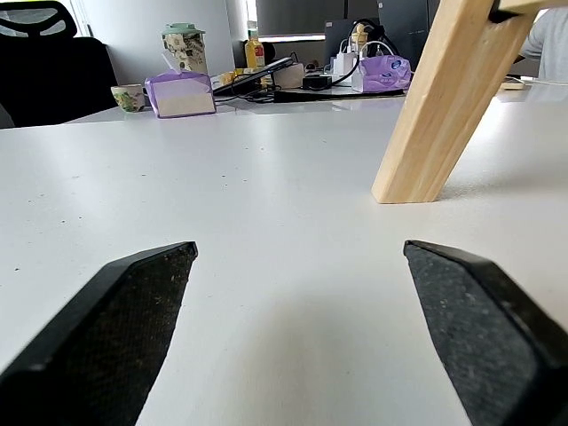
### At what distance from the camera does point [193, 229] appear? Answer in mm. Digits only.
171

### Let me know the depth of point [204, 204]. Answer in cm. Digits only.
20.0

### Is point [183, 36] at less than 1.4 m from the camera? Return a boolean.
True

